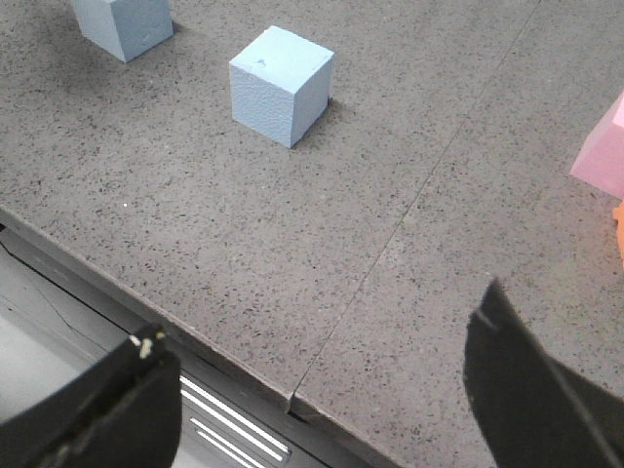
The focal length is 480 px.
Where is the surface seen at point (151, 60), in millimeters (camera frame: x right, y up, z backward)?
(-146, 150, -448)

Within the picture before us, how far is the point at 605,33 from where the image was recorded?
0.547 metres

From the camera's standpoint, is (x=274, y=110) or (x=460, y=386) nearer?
(x=460, y=386)

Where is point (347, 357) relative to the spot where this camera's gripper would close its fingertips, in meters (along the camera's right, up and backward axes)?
(0.022, -0.054, -0.190)

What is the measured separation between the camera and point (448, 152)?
41.7 cm

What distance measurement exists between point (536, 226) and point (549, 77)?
0.648 ft

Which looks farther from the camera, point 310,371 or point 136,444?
point 310,371

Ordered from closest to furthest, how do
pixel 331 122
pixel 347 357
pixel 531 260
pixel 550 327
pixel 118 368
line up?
pixel 118 368 → pixel 347 357 → pixel 550 327 → pixel 531 260 → pixel 331 122

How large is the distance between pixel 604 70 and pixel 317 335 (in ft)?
1.410

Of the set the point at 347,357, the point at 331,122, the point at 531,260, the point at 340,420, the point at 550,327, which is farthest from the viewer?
the point at 331,122

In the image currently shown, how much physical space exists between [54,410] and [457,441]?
0.861 ft

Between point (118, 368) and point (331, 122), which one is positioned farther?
point (331, 122)

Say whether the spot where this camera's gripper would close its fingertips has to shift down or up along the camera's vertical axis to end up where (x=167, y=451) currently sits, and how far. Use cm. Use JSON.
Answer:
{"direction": "down", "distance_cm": 2.0}

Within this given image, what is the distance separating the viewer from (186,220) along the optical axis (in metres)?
0.353

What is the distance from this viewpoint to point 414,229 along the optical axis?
14.46 inches

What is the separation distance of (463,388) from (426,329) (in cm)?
4.2

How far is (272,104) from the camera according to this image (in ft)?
1.230

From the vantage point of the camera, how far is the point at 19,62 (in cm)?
42.9

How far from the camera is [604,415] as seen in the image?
7.2 centimetres

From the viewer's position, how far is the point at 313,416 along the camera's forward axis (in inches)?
11.61

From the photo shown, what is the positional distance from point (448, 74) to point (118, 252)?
349 mm

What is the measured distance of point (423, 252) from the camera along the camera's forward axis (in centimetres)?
35.7

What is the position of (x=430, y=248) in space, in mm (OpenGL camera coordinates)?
(91, -19, -359)

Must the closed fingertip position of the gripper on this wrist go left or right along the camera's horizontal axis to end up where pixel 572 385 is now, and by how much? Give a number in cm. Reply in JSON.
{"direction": "right", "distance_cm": 4.1}

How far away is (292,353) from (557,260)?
213 mm

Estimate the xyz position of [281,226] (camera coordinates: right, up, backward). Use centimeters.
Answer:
(-2.1, -0.3, -35.8)

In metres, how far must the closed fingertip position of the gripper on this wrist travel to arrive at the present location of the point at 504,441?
0.043
